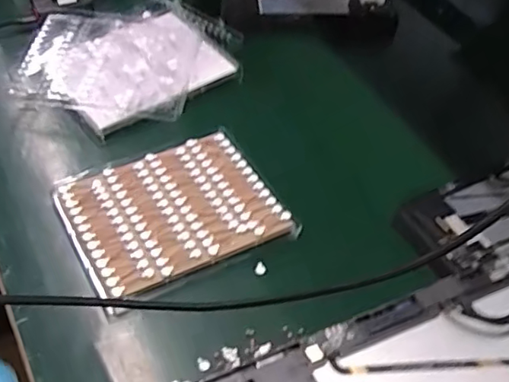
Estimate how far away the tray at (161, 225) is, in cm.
58.0
